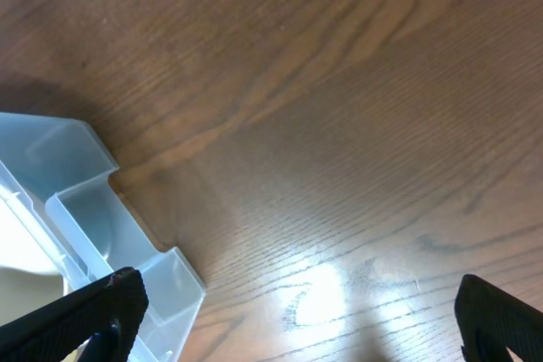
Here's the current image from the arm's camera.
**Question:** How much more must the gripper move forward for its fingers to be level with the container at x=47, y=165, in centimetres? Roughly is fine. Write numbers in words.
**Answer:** eighteen centimetres

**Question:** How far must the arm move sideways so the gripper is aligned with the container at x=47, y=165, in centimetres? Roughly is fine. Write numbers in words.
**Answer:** left twenty-one centimetres

